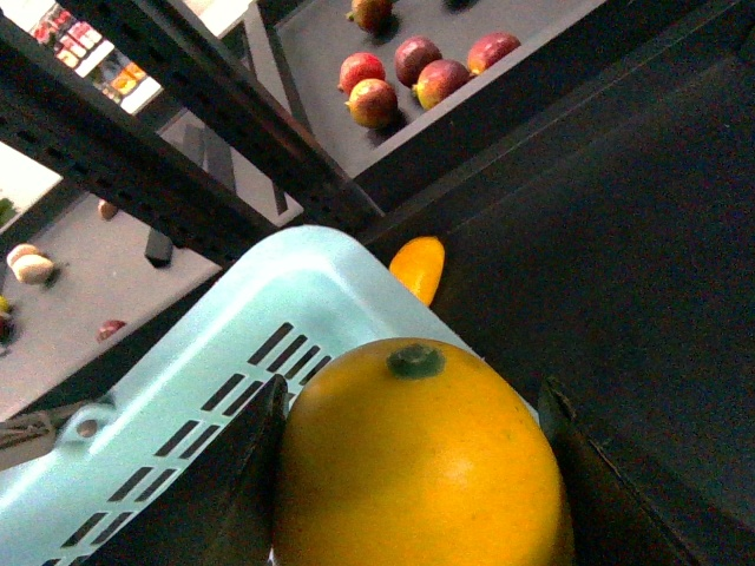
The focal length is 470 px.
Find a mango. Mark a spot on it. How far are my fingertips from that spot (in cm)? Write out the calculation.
Where the fingertips would meet: pixel (414, 394), depth: about 10.0 cm
Mango: pixel (413, 473), depth: about 6.9 cm
Ahead = object depth - fingertip depth = 6.9 - 10.0 = -3.1 cm
Right of the fingertips: about -0.3 cm
Down from the fingertips: about 0.5 cm
Total distance = sqrt(ahead^2 + right^2 + down^2) = sqrt((-3.1)^2 + (-0.3)^2 + 0.5^2) = 3.2 cm
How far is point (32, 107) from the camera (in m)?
0.41
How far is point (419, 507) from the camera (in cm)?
6.7
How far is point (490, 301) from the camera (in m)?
0.56
